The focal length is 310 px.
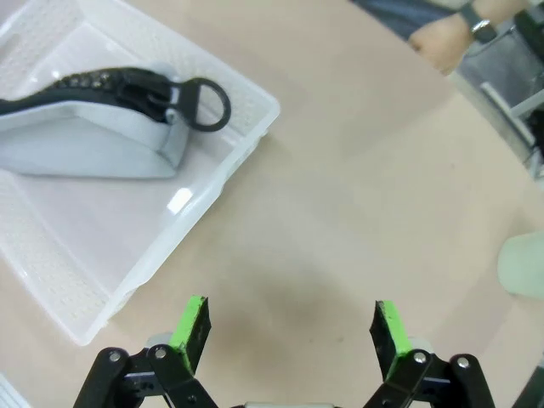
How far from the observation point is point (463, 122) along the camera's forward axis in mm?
291

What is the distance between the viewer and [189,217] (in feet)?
0.613

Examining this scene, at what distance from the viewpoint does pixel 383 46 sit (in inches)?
11.65

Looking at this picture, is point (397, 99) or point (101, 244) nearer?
point (101, 244)

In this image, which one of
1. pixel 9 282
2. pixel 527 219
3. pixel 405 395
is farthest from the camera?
pixel 527 219

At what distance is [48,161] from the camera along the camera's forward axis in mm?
203

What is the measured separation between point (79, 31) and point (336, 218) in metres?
0.354

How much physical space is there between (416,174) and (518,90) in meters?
1.900

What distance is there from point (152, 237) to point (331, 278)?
15.7cm

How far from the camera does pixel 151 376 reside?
0.085 metres

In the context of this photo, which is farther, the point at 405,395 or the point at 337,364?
the point at 337,364

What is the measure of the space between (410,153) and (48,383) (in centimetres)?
43.9

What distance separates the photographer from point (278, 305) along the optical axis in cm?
24.9

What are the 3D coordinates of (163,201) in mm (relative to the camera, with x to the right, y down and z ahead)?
(-93, -9, 253)

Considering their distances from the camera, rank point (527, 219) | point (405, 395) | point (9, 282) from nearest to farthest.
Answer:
point (405, 395)
point (9, 282)
point (527, 219)

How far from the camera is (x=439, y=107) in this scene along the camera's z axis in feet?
0.954

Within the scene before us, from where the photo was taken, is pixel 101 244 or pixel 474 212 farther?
pixel 474 212

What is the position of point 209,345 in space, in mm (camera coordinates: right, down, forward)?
(-53, 114, 240)

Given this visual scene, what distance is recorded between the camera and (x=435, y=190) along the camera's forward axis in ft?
0.902

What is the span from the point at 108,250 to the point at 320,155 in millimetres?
207

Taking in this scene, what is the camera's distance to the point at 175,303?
0.243 meters

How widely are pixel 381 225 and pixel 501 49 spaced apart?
2081 mm

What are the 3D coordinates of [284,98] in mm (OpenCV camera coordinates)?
(11, -106, 274)
